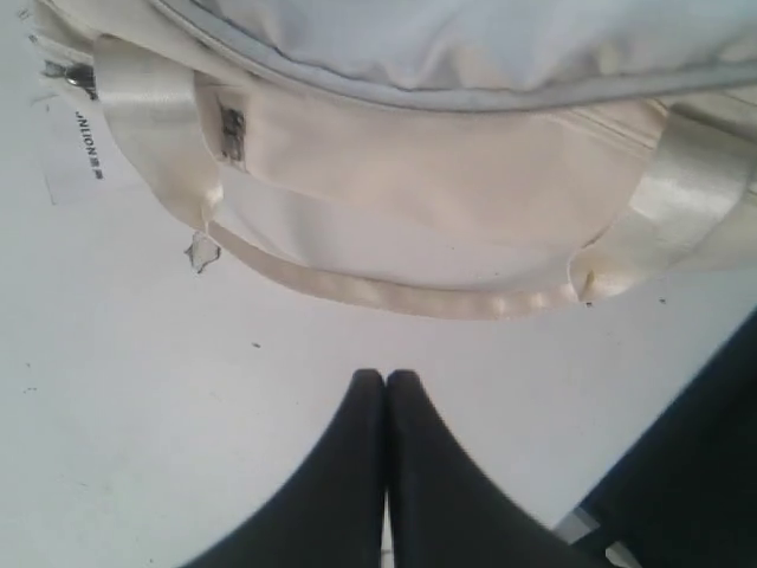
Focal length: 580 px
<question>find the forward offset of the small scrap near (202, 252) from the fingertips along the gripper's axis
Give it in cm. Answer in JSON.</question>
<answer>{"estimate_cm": 24.9}</answer>
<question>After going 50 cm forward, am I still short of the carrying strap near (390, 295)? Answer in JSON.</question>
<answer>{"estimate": false}</answer>
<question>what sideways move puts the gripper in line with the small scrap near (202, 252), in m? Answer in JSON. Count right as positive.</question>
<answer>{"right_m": -0.113}</answer>
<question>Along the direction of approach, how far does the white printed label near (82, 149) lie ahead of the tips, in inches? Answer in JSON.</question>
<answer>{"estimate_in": 11.0}</answer>
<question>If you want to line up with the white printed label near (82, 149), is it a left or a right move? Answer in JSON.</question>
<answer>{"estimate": "left"}</answer>
